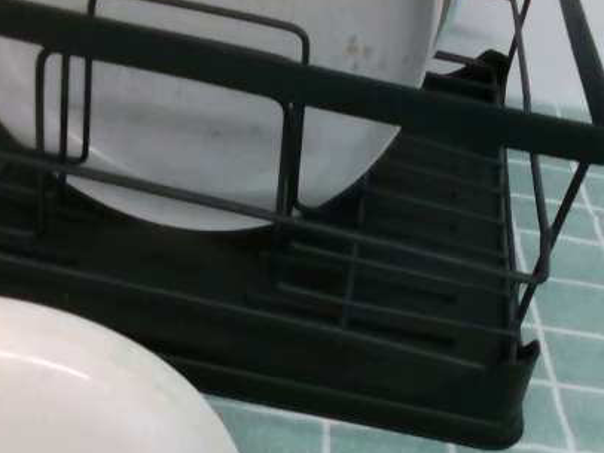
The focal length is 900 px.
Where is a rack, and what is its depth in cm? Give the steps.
Location: (374, 307)
Opposite edges: (243, 14), (243, 398)
Size in the image = 398 − 14 = 384 px
Physical size ≈ 14.4 cm
Distance = focal length × physical size ÷ size in the image = 900 × 14.4 ÷ 384 = 33.8 cm
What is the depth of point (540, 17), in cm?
53.6
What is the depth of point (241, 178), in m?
0.380
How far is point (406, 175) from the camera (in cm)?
45.5
